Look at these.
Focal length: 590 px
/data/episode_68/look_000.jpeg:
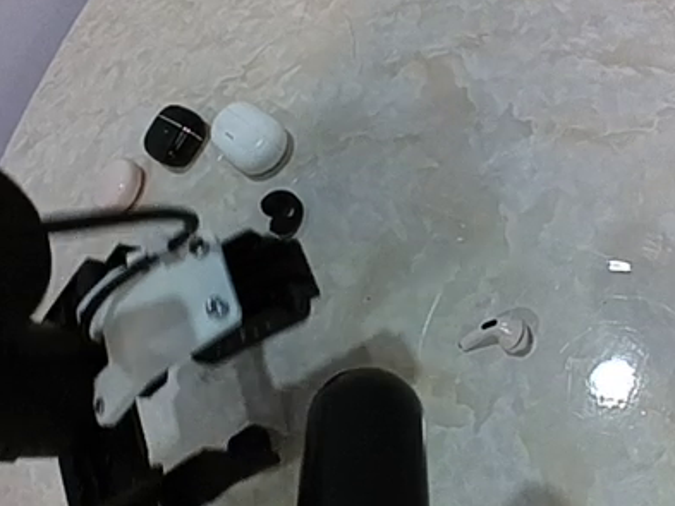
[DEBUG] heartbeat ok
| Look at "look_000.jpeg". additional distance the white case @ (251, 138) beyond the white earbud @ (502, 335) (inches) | 4.5 |
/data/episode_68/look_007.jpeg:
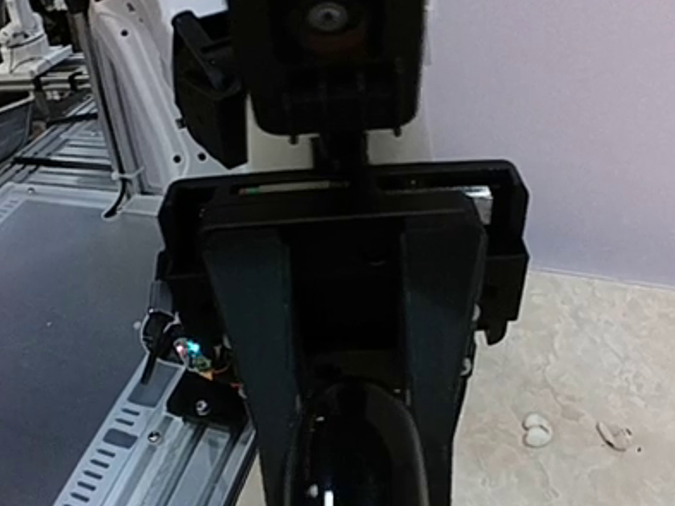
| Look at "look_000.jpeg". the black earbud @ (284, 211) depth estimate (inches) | 13.6 |
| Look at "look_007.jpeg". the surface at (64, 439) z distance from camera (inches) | 17.3 |
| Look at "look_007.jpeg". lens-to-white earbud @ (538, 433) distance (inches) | 16.5 |
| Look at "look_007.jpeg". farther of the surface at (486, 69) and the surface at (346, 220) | surface at (486, 69) |
